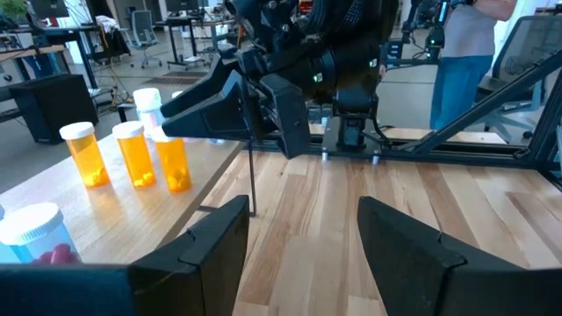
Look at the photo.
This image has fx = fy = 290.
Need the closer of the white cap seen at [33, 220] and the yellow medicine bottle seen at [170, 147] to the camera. The white cap.
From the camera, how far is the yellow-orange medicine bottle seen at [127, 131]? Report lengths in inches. 10.2 in.
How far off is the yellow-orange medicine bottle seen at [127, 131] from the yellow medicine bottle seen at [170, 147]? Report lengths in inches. 1.7 in.
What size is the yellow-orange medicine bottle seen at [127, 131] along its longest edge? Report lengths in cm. 6.6 cm.
